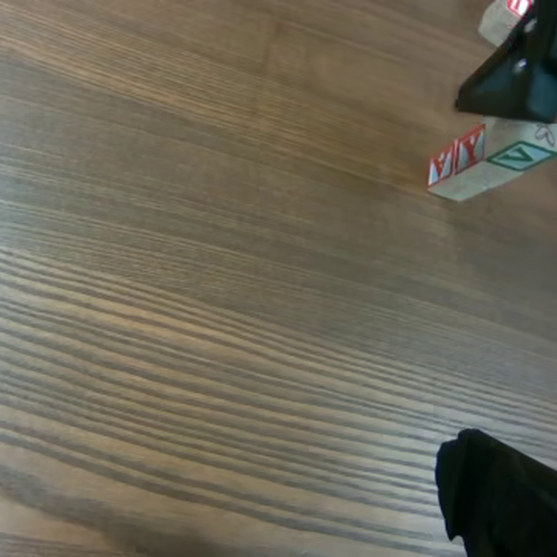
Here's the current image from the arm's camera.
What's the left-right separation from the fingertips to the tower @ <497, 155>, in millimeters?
179 millimeters to the right.

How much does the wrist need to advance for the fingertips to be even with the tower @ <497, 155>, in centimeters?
Roughly 24.3 centimeters.

